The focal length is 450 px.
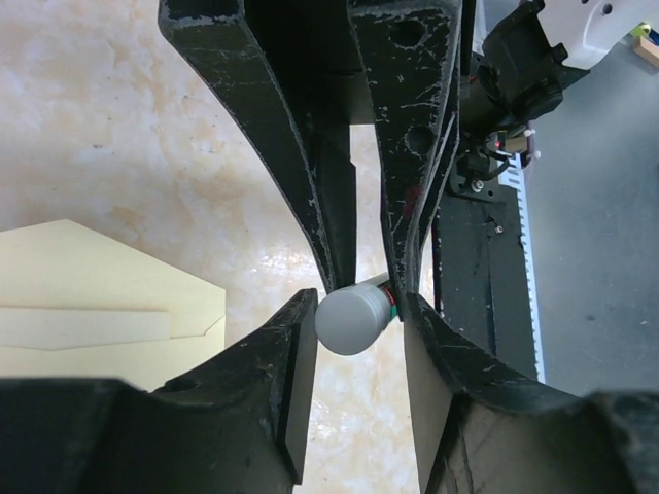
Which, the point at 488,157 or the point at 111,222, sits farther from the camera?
the point at 488,157

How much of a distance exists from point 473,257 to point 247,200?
0.236 meters

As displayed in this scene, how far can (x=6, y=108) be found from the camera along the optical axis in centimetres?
32.8

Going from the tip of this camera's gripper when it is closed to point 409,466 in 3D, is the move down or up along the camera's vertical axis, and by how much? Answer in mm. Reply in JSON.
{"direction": "down", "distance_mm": 166}

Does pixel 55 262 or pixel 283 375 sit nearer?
pixel 283 375

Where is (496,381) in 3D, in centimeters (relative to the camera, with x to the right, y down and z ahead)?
(2.8, 2.3, 7.3)

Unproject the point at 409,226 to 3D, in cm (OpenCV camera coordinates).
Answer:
(2.5, -0.6, 13.8)

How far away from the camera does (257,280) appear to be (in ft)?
1.196

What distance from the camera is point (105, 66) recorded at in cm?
36.4

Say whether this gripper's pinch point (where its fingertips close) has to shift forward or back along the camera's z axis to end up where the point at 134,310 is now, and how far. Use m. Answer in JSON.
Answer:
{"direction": "forward", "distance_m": 0.172}

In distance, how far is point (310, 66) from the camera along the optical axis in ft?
0.430

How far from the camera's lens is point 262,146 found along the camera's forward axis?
0.130 meters

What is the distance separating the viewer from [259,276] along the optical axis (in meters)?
0.366

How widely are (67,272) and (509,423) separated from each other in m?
0.331

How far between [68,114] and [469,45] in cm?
31.5

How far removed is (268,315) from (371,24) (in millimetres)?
295

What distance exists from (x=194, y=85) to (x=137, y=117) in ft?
0.188

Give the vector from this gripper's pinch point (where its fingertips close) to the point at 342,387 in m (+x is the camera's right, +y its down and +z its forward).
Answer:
(0.001, 0.096, 0.218)

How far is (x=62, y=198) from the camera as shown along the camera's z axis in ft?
1.070

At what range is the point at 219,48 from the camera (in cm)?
10.2

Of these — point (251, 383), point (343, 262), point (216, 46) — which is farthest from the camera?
point (343, 262)

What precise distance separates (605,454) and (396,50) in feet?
0.280

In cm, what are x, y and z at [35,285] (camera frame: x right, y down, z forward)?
(-19.2, 2.5, 30.2)

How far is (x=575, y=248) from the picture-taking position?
1.714 ft

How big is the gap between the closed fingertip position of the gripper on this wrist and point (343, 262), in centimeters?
1.8

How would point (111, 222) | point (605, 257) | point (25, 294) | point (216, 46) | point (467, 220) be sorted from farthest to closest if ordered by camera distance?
point (605, 257) > point (467, 220) > point (111, 222) > point (25, 294) > point (216, 46)

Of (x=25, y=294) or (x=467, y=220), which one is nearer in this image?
(x=25, y=294)
